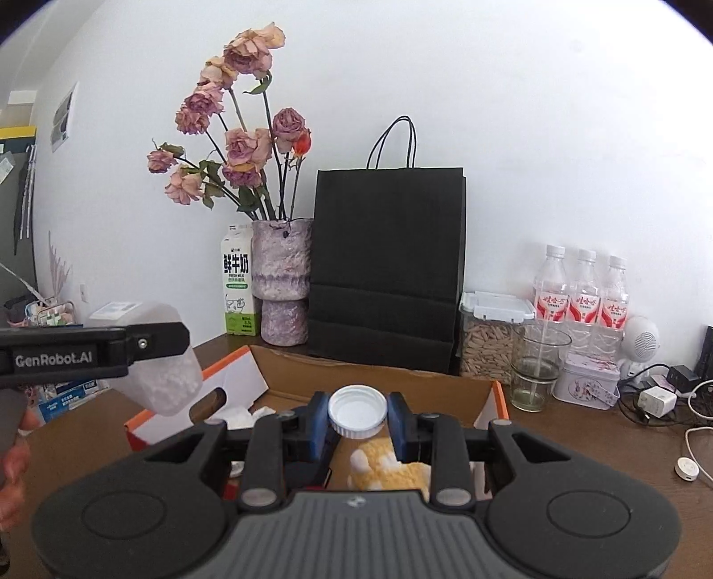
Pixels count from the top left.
Find out if the black paper bag at column 388, row 267 is farther than 100 centimeters from the camera
Options: No | Yes
No
Find out if the point at column 559, row 193 is farther than 90 centimeters from the camera
Options: No | Yes
No
Find out if the tin at column 586, row 383 is farther than 30 centimeters from the camera
Options: No | Yes
Yes
Find out if the milk carton at column 239, row 285 is farther than 100 centimeters from the camera
Options: No | Yes
No
Find out if the point at column 578, row 306 is farther than 60 centimeters from the camera
Options: No | Yes
No
Find out if the small white speaker at column 642, row 341 is farther than 70 centimeters from the camera
Options: No | Yes
No
How far from the camera would you say the plain white wall at column 557, row 112 is?
Options: 78.6 centimeters | 145.2 centimeters | 42.5 centimeters | 23.0 centimeters
42.5 centimeters
